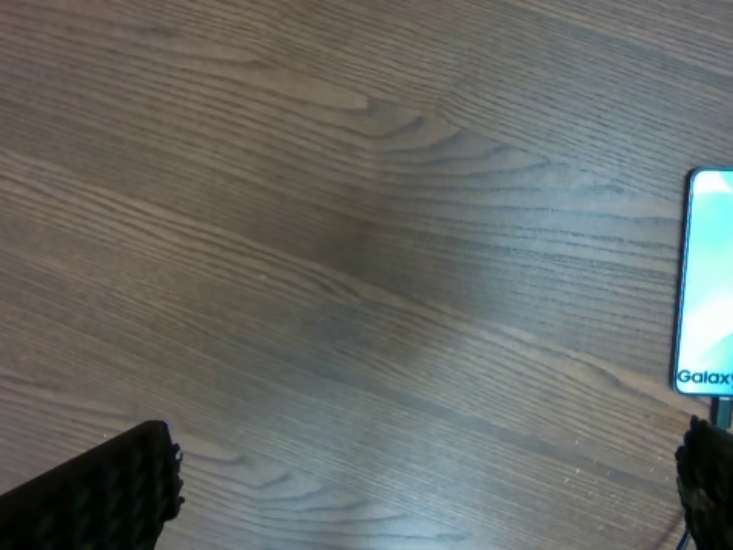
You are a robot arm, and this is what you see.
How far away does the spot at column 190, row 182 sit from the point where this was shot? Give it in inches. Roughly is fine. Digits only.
15
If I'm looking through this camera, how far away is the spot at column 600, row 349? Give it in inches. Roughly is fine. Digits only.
13
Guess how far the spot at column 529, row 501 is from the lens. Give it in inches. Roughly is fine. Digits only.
14
